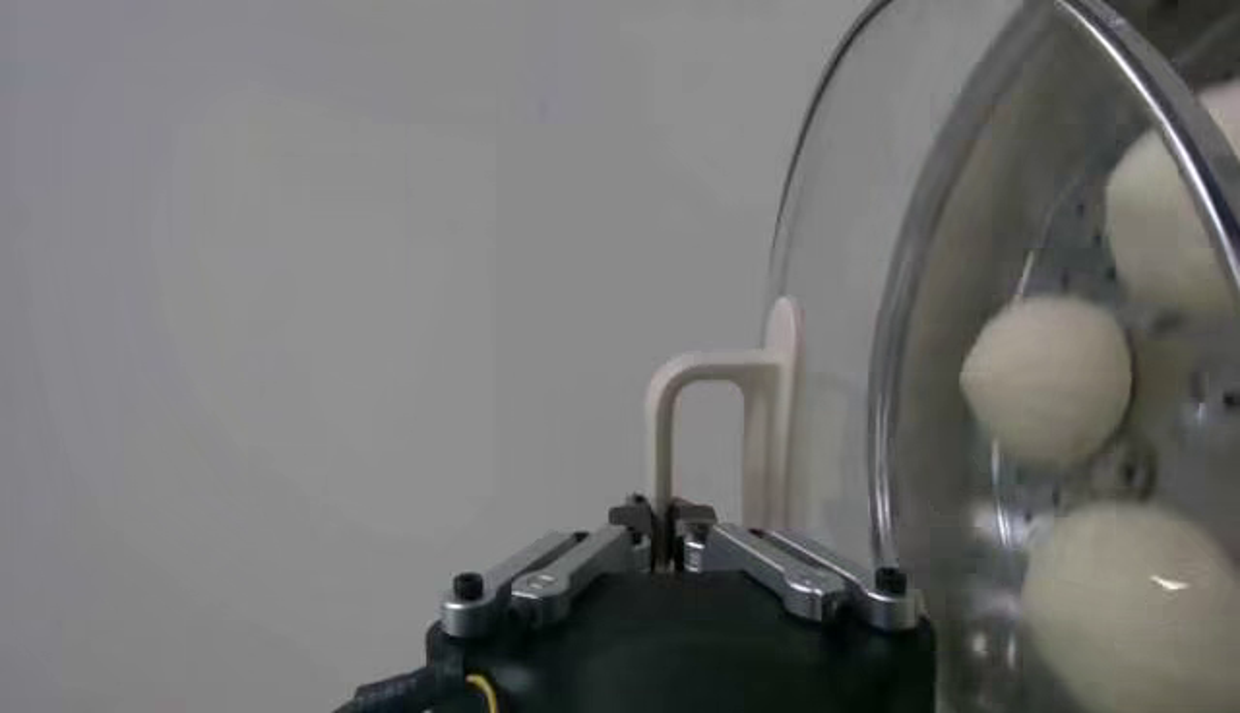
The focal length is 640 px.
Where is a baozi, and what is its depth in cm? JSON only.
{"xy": [1047, 380], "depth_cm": 27.2}
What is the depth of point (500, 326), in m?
0.523
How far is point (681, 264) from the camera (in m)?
0.519
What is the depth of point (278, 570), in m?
0.537
